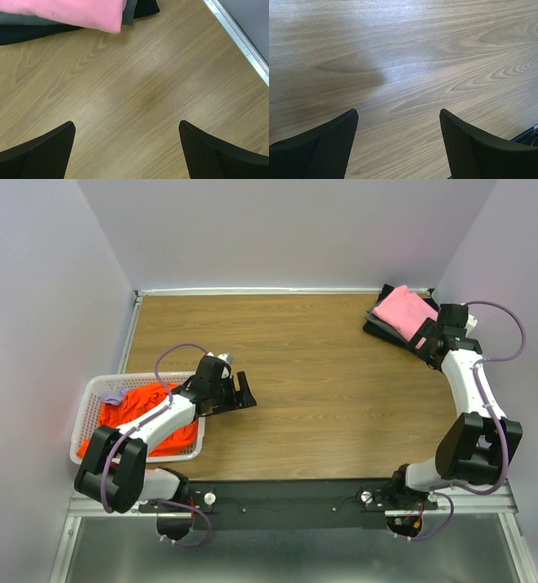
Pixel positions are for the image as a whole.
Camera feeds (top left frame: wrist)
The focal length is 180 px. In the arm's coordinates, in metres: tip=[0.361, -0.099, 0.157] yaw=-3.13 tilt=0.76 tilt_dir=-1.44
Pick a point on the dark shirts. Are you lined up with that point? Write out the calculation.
Dark shirts: at (17, 35)
Where the gripper would land if lowered vertically: (139, 102)
Offset right in the picture ≈ -0.176 m
Offset up in the picture ≈ 0.105 m
Picture right, in the arm's axes = (cos(yaw), sin(yaw)) = (cos(-3.13), sin(-3.13)) = (-1.000, -0.012)
Picture up, in the arm's axes = (-sin(yaw), cos(yaw)) = (0.012, -1.000)
Move = offset right × picture right + offset up × picture up = -0.176 × (-1.000, -0.012) + 0.105 × (0.012, -1.000) = (0.177, -0.103) m
New position = tip + move = (0.361, -0.099) + (0.177, -0.103) = (0.538, -0.202) m
Distance to move = √(0.177² + (-0.103)²) = 0.205 m
Lined up (within 0.02 m)? 0.205 ≥ 0.02, so no
